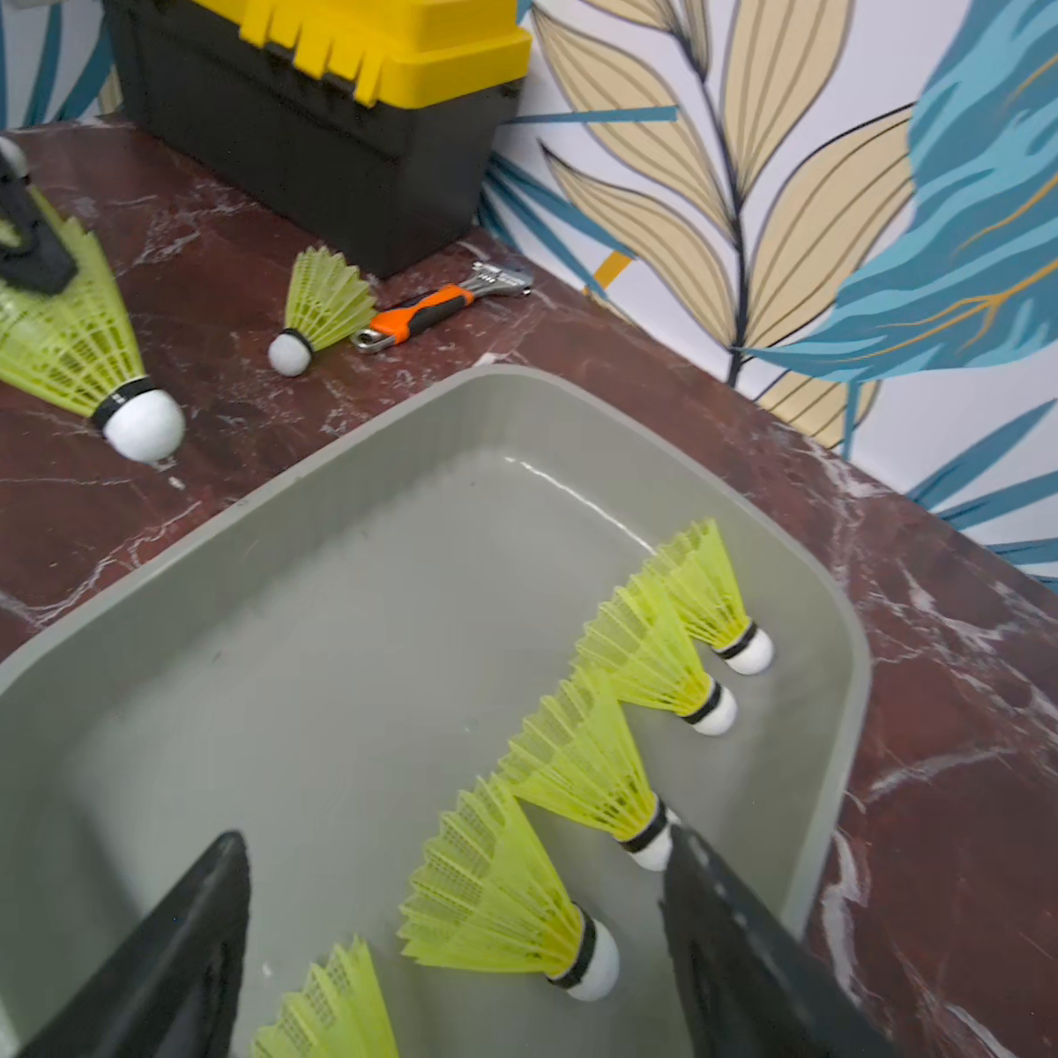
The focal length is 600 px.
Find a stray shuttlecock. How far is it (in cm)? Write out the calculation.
Location: (489, 909)
Opposite edges: (430, 965), (557, 876)
Size in the image = √((557 − 430)² + (965 − 876)²) = 155 px
True size ≈ 5.2 cm
Distance from the camera = focal length × true size / size in the image = 600 × 5.2 / 155 = 20.1 cm
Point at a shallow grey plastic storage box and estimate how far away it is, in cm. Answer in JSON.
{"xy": [301, 677], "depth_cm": 28.5}
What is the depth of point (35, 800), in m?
0.23
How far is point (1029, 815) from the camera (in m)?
0.32
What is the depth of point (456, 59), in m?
0.40
